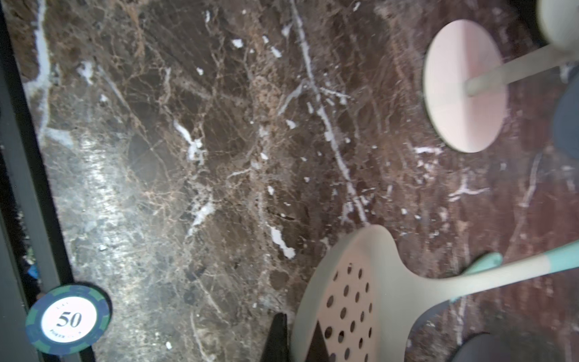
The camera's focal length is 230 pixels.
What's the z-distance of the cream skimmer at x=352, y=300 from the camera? Roughly 11.4 cm.
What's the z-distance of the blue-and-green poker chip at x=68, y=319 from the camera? Roughly 13.4 cm.
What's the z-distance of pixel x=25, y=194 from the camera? Roughly 13.4 cm.
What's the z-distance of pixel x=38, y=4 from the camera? Roughly 14.0 cm.
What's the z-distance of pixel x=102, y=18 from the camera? Roughly 15.0 cm.
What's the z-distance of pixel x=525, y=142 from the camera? Roughly 30.8 cm.
